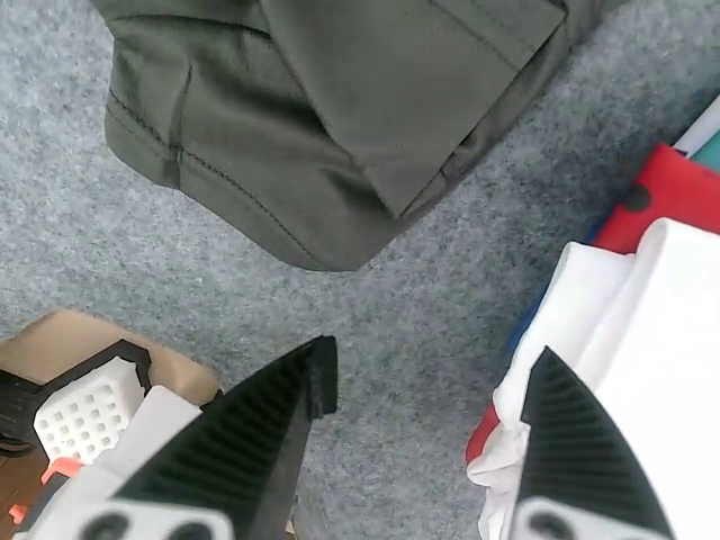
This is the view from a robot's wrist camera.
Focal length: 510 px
Pixel <97, 340> vs pixel <158, 504>: is the first one farther from the camera? Return JSON.
Answer: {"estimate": true}
Pixel <234, 37> from pixel <536, 266>, distance? [inches] No need to be exact. Return JSON.
Answer: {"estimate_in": 5}
Which is nearer in depth, pixel <675, 170> or pixel <457, 226>? Return JSON.
Answer: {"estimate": "pixel <675, 170>"}
How far away from the viewer does pixel <234, 37> sit? [inches] No need to be exact. Return JSON.
Answer: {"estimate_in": 7}
How far from the camera would you say pixel <79, 213> is? [inches] No need to be exact. Return JSON.
Answer: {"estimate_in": 8}
distance camera pixel <536, 266>
[inches] No need to be exact. Return JSON.
Answer: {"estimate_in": 8}
How far is pixel <158, 504> from pixel <97, 340>? [inches] No need to be exact. Return JSON.
Answer: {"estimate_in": 8}
